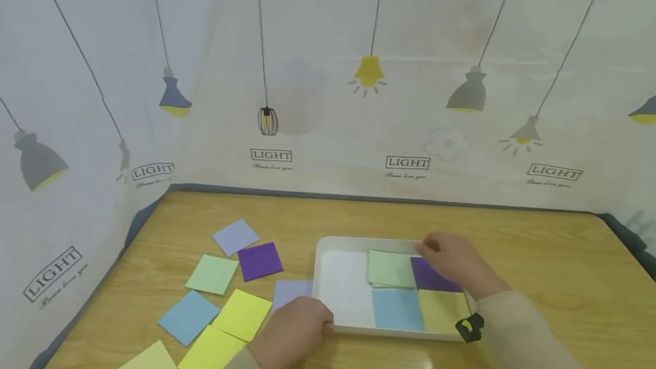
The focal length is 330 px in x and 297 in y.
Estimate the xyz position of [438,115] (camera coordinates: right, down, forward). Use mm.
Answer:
(213, -148, 640)

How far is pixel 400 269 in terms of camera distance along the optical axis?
62.9 cm

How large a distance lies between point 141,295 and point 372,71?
610 millimetres

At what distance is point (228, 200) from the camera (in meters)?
0.784

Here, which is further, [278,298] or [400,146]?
[400,146]

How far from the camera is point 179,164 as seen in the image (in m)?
0.693

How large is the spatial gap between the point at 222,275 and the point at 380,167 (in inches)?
15.72

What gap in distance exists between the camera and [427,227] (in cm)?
72.6

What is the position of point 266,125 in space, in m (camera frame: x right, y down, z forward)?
(-0.126, -0.135, 0.663)

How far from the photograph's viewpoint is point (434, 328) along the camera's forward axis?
54.3cm

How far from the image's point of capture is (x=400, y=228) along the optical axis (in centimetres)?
71.7

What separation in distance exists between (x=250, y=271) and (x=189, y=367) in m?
0.187

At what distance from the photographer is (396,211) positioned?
2.563 ft

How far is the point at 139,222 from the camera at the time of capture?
2.313 ft

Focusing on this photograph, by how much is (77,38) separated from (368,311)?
646mm

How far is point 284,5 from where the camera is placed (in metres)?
0.508

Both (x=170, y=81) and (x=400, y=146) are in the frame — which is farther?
(x=400, y=146)

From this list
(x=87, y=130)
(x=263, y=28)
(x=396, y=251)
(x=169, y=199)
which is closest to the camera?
(x=87, y=130)

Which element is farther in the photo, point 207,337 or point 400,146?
point 400,146

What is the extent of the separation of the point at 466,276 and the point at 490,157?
0.324m

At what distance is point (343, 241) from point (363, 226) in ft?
0.330

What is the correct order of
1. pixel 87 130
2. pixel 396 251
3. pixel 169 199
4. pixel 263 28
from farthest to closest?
pixel 169 199, pixel 396 251, pixel 263 28, pixel 87 130

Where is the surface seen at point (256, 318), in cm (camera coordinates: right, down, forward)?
(-12.0, 24.9, 56.1)
